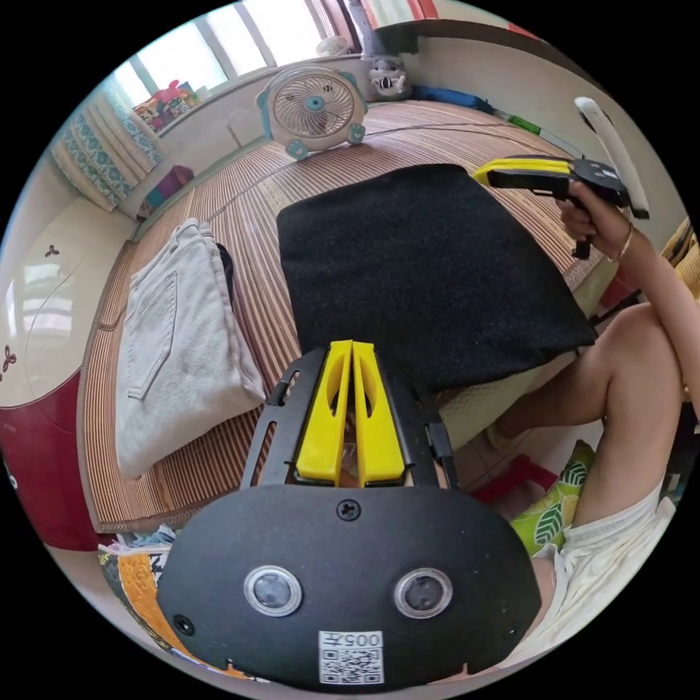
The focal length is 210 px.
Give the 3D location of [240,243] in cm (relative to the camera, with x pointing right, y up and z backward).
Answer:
(-23.7, 23.3, -35.6)

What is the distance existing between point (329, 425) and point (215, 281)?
0.236 metres

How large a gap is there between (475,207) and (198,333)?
0.405m

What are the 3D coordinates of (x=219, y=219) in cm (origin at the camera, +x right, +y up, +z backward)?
(-39.1, 39.6, -44.3)

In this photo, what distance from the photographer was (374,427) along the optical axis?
0.078m

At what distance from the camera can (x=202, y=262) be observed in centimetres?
20.6

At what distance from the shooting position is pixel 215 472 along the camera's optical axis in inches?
9.57

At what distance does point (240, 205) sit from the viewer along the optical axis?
1.399ft

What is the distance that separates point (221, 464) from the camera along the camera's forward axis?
247 mm

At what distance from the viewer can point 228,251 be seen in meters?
0.363

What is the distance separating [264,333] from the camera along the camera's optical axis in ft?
0.902

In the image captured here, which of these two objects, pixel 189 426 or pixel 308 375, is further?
pixel 189 426

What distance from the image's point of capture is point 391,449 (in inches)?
2.76

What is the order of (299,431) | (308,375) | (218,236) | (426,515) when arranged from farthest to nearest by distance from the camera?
(218,236)
(308,375)
(299,431)
(426,515)

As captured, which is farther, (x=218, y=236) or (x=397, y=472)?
(x=218, y=236)

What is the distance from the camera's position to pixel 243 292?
0.309m

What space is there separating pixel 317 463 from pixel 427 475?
1.50 inches

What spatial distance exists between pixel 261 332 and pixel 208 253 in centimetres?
13.9

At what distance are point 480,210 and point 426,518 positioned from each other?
369mm

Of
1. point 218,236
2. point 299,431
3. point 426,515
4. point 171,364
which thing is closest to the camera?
point 426,515

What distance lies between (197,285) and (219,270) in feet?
0.181

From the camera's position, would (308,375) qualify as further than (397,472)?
Yes

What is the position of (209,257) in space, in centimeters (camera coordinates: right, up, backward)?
(-19.7, 13.4, -22.3)
